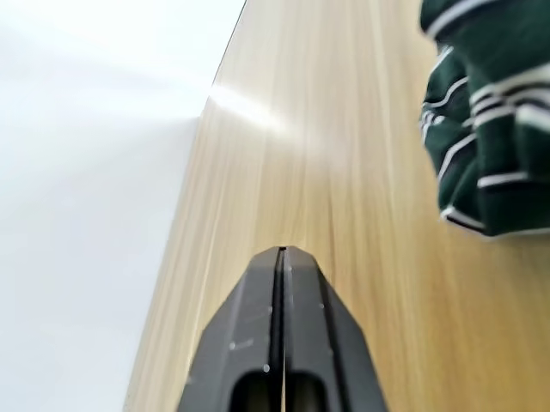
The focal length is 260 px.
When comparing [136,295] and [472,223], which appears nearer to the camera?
[472,223]

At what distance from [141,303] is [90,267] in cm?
13.2

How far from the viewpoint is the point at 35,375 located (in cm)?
48.2

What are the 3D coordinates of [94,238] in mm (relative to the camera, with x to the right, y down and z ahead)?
(-408, 30, 576)

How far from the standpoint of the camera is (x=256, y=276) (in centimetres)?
7.2

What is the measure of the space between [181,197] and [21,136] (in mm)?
340

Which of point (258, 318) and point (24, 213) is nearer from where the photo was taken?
point (258, 318)

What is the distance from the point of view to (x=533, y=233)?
2.94 inches

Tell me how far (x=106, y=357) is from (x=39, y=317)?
15.1 cm

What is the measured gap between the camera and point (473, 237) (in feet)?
0.314

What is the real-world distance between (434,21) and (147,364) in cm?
55.7

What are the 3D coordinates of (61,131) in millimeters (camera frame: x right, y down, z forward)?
(-487, -209, 581)

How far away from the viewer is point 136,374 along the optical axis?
0.520 metres

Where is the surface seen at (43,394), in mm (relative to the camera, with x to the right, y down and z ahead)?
(-448, 323, 483)

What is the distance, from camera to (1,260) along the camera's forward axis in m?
0.486

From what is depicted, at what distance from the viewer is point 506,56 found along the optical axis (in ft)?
0.205

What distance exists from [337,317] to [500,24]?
8.1 cm

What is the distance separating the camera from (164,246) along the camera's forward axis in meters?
0.647

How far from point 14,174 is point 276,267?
705mm

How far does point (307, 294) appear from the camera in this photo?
6.6 centimetres

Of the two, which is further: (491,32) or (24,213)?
(24,213)
